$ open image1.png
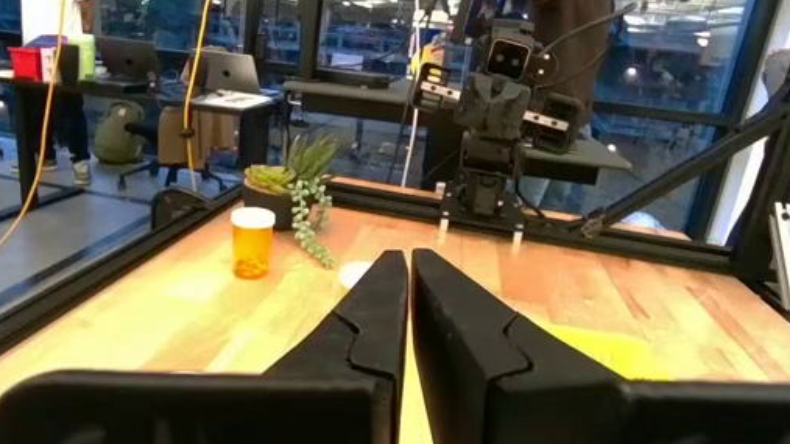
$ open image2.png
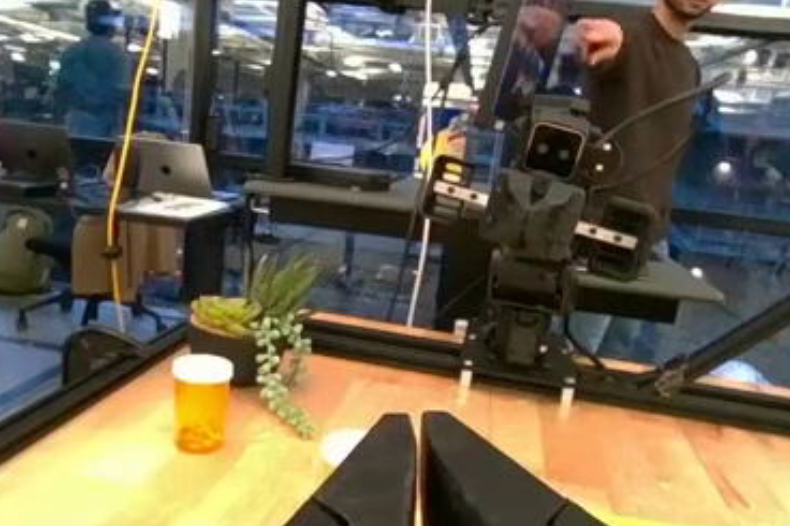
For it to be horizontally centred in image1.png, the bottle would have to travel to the right.
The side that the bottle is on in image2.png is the left.
